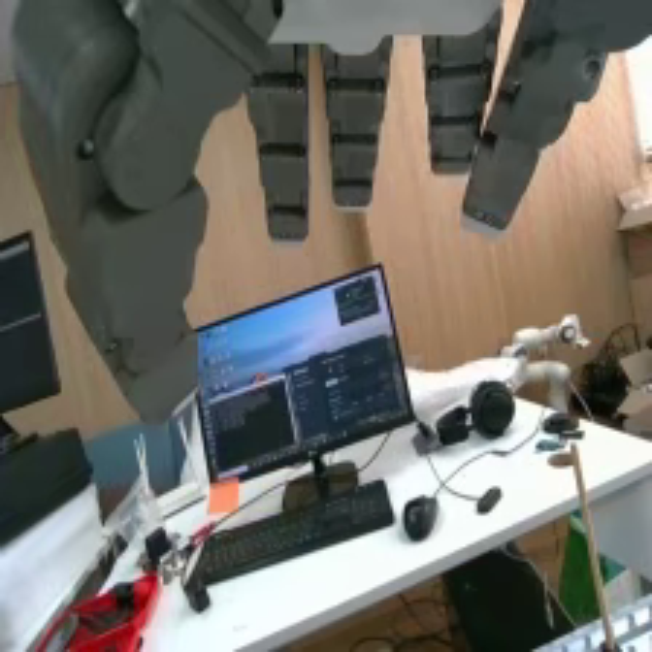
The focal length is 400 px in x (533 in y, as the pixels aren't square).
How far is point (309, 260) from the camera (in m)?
2.846
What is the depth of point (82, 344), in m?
2.646
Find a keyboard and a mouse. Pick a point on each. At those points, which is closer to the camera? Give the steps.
Keyboard: at (368, 507), depth: about 87.3 cm
Mouse: at (420, 513), depth: about 75.7 cm
Comparison: 75.7 < 87.3
Answer: mouse
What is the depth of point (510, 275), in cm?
282.6
